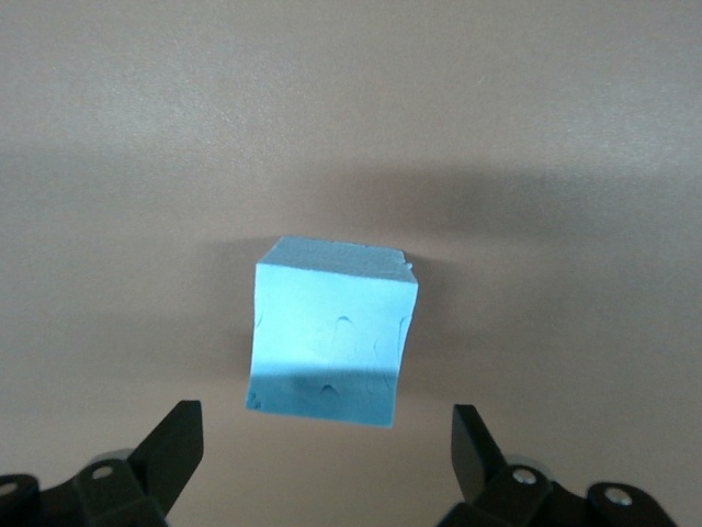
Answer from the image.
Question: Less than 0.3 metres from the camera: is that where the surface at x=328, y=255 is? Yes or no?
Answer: Yes.

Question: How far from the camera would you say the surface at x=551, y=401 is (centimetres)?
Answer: About 23 centimetres.

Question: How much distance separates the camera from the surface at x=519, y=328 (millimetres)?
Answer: 222 millimetres.

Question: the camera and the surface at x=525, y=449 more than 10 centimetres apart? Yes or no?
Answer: Yes.

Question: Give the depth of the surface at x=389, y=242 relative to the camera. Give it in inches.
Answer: Depth: 8 inches.

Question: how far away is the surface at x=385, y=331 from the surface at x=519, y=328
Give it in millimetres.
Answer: It comes to 96 millimetres.

